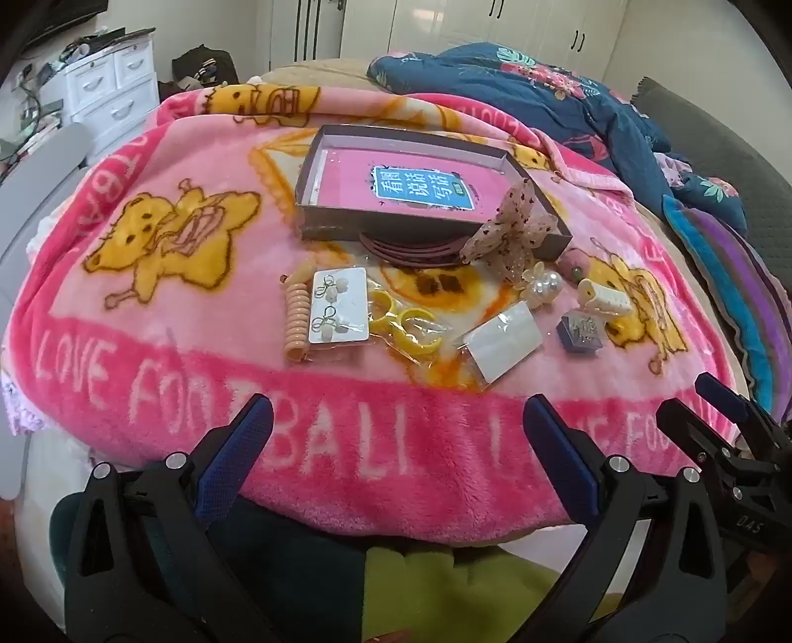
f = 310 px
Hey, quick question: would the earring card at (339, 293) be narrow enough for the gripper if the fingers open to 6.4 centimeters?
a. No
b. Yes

b. Yes

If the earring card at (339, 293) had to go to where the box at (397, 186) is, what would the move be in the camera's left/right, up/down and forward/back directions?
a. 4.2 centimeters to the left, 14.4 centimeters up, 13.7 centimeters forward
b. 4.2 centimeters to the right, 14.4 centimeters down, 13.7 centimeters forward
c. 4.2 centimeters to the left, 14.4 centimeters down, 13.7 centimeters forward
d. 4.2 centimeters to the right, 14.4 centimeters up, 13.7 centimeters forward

d. 4.2 centimeters to the right, 14.4 centimeters up, 13.7 centimeters forward

